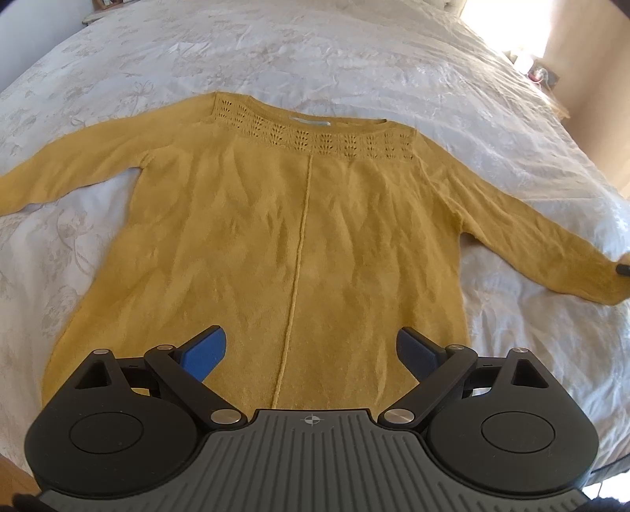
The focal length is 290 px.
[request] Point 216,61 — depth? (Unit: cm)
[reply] 43.5 cm
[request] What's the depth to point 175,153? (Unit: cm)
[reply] 31.1 cm
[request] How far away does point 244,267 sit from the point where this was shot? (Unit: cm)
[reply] 26.1 cm
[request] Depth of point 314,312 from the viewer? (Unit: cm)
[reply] 25.4 cm
